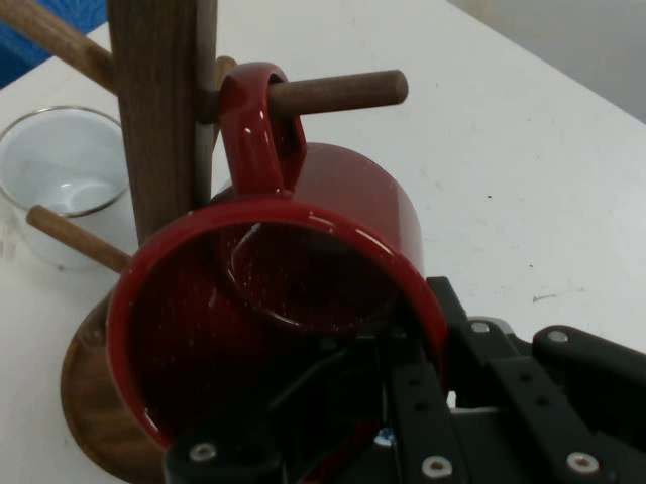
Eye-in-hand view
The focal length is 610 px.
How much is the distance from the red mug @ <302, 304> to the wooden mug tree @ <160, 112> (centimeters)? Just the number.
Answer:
8.7
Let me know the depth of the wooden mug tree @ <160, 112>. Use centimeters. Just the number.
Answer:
18.4
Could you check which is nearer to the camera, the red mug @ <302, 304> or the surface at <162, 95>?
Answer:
surface at <162, 95>
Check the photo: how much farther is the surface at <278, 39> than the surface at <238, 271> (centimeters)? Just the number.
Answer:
38.8
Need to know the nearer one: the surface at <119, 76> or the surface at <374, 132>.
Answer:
surface at <119, 76>
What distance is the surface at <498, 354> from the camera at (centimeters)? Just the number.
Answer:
13.6
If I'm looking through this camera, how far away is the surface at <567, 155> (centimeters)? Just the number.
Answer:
60.7
